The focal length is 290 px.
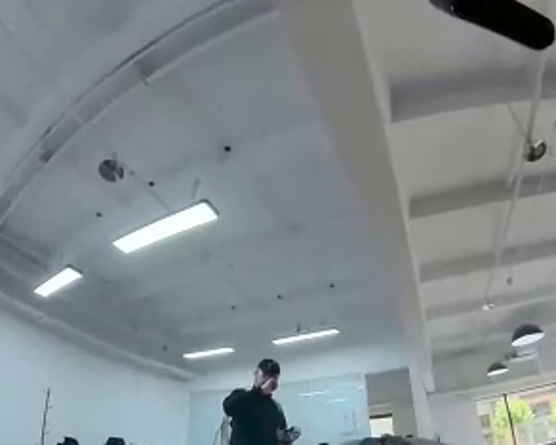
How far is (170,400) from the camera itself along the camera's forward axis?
242.46 inches

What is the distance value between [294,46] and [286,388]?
6.098 meters

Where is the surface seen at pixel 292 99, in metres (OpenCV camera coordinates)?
(0.087, -1.112, 2.681)

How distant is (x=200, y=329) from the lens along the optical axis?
6.747 m

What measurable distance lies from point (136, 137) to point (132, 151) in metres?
0.192

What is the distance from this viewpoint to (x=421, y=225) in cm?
368.8

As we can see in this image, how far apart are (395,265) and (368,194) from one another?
65.9 cm

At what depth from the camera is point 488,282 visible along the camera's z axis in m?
4.079

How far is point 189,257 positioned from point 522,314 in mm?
6738

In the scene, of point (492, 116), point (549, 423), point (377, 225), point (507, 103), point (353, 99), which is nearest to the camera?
point (353, 99)

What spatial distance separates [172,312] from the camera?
241.54 inches

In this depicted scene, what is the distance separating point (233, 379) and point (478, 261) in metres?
5.836

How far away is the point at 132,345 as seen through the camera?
5.846 meters

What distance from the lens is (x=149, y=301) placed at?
5792mm

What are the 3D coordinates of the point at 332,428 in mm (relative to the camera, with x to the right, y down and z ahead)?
(805, 3939, 4555)

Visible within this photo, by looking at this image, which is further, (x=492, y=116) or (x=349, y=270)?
(x=349, y=270)

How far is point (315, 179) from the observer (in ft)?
10.988

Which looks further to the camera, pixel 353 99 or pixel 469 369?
pixel 469 369

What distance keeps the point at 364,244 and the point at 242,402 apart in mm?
2842

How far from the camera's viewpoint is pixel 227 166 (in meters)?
3.323

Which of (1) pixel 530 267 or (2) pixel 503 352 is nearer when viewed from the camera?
(1) pixel 530 267

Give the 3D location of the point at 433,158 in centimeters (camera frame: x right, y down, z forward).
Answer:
(167.8, -80.6, 298.2)

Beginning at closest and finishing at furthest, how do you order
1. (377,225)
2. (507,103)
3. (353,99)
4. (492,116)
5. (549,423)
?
(353,99) < (377,225) < (507,103) < (492,116) < (549,423)
